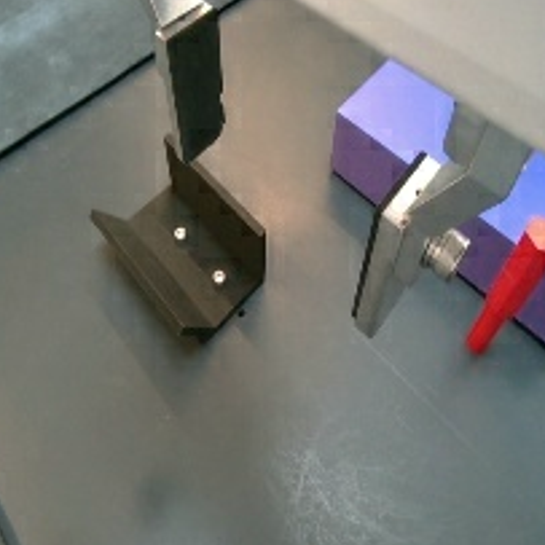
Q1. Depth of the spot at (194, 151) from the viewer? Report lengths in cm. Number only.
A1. 17.5

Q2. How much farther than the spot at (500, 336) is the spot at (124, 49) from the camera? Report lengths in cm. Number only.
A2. 14.1

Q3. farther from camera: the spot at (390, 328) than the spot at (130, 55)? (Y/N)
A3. N

